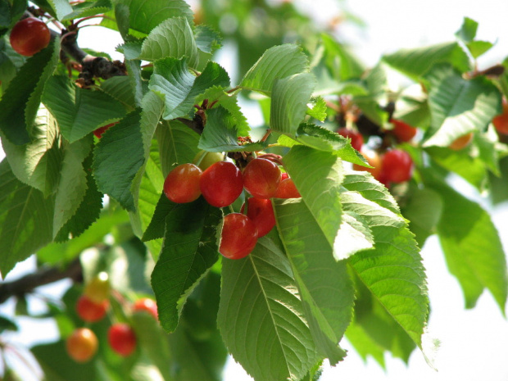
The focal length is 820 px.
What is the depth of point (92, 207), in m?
0.430
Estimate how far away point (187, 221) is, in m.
0.394
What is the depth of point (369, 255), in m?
0.373
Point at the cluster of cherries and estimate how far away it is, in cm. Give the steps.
Pixel: (228, 191)
Edges: (170, 171), (274, 215)
Apparent span = sqrt((274 - 170)**2 + (215 - 171)**2) = 113 px
True span ~ 5.2 cm
Depth = focal length * true span / apparent span = 820 * 5.2 / 113 = 37.7 cm
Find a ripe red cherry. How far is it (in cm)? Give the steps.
Pixel: (238, 236)
Edges: (233, 258), (241, 213)
Apparent span = sqrt((241 - 233)**2 + (258 - 213)**2) = 46 px
True span ~ 2.1 cm
Depth = focal length * true span / apparent span = 820 * 2.1 / 46 = 37.4 cm
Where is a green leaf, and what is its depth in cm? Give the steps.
Pixel: (317, 276)
Edges: (291, 201), (343, 356)
Apparent span = sqrt((343 - 291)**2 + (356 - 201)**2) = 163 px
True span ~ 7.3 cm
Depth = focal length * true span / apparent span = 820 * 7.3 / 163 = 36.7 cm
